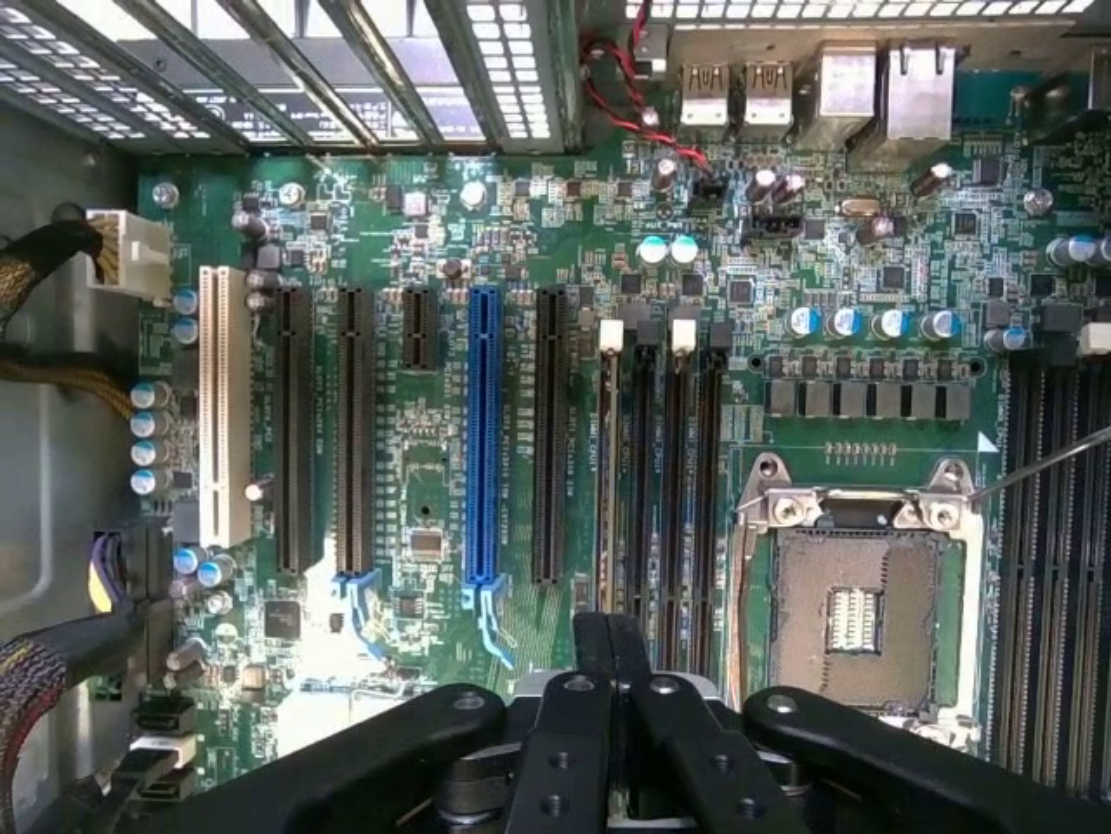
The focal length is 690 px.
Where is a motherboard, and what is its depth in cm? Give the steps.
Pixel: (492, 398)
Edge pixels: (144, 449), (1006, 412)
Size in pixels = sqrt((1006 - 144)^2 + (449 - 412)^2) = 863 px
Real size ≈ 26.7 cm
Distance = focal length * real size / size in pixels = 690 * 26.7 / 863 = 21.3 cm
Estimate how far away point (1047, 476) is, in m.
0.21
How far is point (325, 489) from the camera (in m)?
0.22
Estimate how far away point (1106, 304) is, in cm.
20.3
